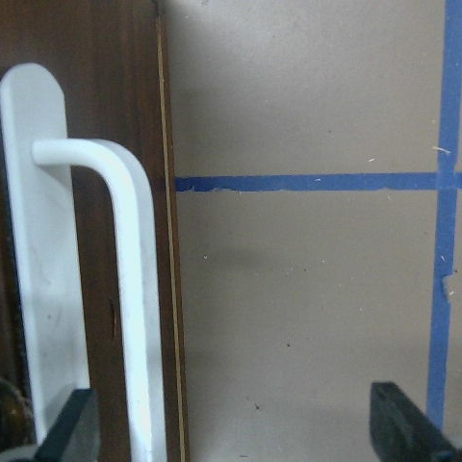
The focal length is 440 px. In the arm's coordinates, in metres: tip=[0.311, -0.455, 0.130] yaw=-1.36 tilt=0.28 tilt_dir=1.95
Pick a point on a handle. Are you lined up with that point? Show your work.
Handle: at (39, 154)
Going straight down, the gripper lands at: (273, 294)
Error right in the picture ≈ -0.048 m
Error up in the picture ≈ 0.086 m
Picture right, in the arm's axes = (cos(yaw), sin(yaw)) = (cos(-1.36), sin(-1.36)) = (0.209, -0.978)
Picture up, in the arm's axes = (-sin(yaw), cos(yaw)) = (0.978, 0.209)
Move = error right × picture right + error up × picture up = -0.048 × (0.209, -0.978) + 0.086 × (0.978, 0.209) = (0.074, 0.065) m
Target = tip + move = (0.311, -0.455) + (0.074, 0.065) = (0.385, -0.390) m
Distance to move = √(0.074² + 0.065²) = 0.098 m
Lined up (within 0.02 m)? 0.098 ≥ 0.02, so no
